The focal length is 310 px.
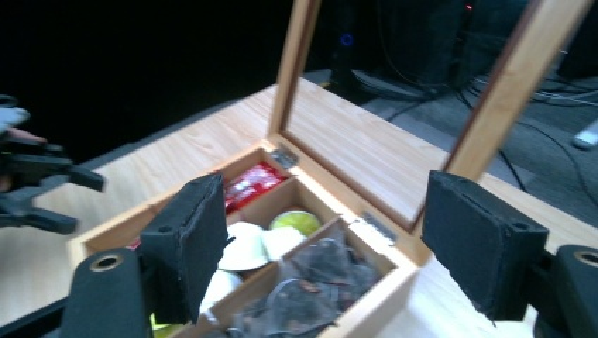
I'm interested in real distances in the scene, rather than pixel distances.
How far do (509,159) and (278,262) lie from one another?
1.37 metres

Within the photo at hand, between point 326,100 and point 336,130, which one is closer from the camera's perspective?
point 336,130

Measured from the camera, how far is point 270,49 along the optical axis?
5.096ft

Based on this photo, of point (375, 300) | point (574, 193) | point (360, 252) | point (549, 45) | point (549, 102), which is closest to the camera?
point (549, 45)

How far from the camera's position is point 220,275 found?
0.27 m

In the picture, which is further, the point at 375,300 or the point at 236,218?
the point at 236,218

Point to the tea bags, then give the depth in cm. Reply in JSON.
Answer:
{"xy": [310, 280], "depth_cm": 25.1}

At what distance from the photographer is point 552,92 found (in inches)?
62.04

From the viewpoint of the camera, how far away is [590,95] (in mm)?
1518

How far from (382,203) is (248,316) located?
0.482 feet

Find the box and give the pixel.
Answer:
(381, 280)

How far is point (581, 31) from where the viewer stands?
151.0cm

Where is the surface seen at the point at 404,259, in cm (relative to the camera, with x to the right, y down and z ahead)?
(8.5, 7.3, 24.5)

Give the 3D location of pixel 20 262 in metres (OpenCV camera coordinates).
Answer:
(-0.340, 0.115, 0.372)

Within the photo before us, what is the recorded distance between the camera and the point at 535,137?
4.440 ft

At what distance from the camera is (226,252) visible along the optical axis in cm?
27.7

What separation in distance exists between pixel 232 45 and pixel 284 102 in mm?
1182

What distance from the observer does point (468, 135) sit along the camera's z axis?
20.0cm

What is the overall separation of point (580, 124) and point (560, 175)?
0.39 metres
